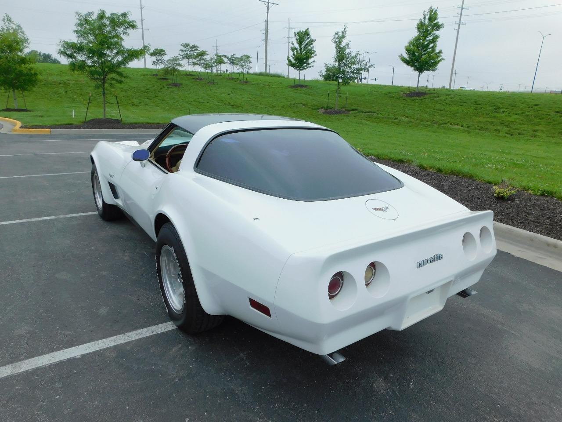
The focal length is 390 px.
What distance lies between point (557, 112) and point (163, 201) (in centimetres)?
2878

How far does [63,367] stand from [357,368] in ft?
6.07

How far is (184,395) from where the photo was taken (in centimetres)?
221

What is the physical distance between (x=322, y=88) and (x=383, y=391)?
1520 inches

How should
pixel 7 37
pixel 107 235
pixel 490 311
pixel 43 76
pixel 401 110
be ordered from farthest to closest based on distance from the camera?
pixel 43 76
pixel 401 110
pixel 7 37
pixel 107 235
pixel 490 311

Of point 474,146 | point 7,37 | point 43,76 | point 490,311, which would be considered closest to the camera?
point 490,311

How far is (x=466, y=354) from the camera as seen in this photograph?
2.69m

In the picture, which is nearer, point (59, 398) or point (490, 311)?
point (59, 398)

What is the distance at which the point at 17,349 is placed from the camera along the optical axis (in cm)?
256

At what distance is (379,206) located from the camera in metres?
2.52

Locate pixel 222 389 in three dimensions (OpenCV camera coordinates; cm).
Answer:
(-34, 104, 227)

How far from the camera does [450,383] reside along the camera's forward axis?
239 cm

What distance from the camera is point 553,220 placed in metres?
5.04

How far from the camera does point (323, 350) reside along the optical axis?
6.23 feet

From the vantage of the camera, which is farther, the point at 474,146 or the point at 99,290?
the point at 474,146

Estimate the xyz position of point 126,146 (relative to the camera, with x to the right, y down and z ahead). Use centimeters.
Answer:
(-186, -77, 465)

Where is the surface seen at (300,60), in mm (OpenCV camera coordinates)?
(1965, -14749, 38062)

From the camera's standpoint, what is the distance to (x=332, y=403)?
219 centimetres

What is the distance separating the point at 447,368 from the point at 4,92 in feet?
117

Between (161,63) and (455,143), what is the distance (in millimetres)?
34679

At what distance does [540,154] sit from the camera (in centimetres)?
1351

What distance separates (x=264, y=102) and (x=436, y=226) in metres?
28.9

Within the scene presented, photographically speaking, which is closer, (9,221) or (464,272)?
(464,272)
